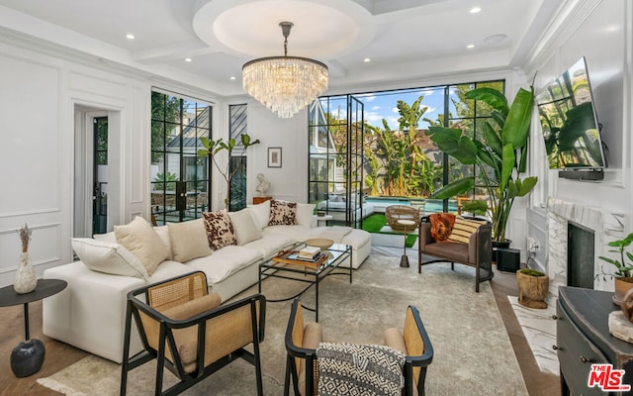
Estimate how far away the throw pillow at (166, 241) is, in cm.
341.8
